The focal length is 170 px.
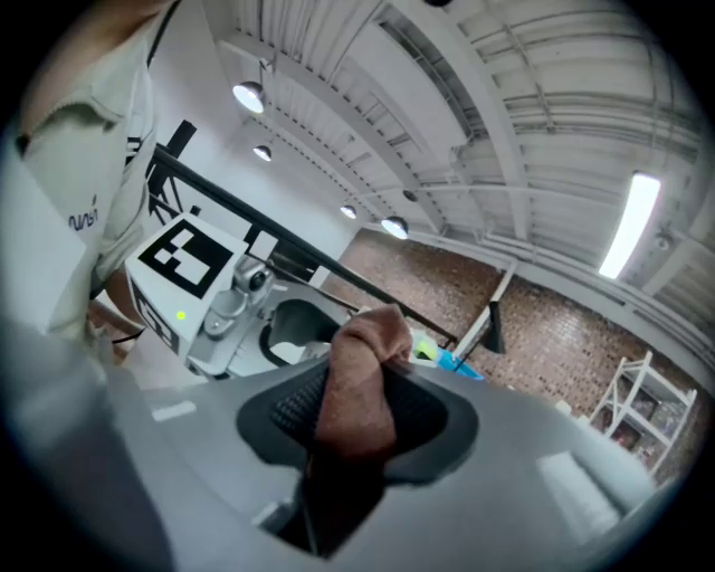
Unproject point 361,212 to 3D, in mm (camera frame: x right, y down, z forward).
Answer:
(64, -2504, 6175)

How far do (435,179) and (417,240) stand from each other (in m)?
1.832

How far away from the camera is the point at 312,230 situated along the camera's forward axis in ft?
19.016

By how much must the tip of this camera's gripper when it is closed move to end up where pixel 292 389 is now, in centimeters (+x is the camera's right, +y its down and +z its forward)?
(-2.5, 0.0, -3.8)

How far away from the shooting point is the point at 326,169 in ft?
16.003

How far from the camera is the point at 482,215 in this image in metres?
2.296

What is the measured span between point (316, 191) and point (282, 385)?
6.237 metres

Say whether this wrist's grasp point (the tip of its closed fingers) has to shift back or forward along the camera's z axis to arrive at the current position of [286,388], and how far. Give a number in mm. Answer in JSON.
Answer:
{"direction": "back", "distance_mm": 39}

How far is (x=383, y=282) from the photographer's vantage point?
14.617ft

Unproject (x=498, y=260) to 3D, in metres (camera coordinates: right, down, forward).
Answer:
(2.422, -0.304, 2.434)

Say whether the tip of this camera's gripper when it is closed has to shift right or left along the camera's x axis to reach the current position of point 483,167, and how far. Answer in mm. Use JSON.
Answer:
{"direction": "right", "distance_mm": 1609}

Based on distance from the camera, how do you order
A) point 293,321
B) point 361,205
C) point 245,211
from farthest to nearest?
point 361,205, point 245,211, point 293,321

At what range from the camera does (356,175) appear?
4153mm

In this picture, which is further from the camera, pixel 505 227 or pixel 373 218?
pixel 373 218

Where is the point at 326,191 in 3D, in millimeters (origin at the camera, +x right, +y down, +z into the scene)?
(-1153, -3038, 5451)

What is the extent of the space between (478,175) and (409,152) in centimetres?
117.2

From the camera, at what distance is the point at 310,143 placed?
335.5 cm

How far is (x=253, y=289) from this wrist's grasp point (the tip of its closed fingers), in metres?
0.090

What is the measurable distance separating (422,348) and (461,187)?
208.5 cm

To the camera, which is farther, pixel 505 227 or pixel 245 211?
pixel 505 227

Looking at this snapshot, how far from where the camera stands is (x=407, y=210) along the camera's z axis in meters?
4.332

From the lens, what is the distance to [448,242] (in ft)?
11.201

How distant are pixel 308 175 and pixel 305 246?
5402 mm

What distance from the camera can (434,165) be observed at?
7.492 feet

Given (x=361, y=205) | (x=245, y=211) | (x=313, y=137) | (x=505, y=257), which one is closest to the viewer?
(x=245, y=211)

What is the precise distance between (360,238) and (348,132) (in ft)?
13.662
